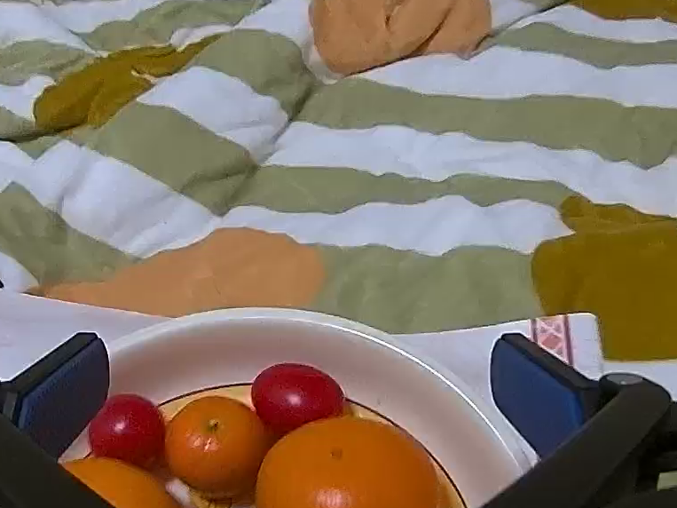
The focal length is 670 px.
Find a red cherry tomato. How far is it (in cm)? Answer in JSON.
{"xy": [287, 393], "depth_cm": 23.0}
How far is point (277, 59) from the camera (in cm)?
67.9
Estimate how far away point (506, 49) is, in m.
0.71
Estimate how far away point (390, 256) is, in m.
0.48
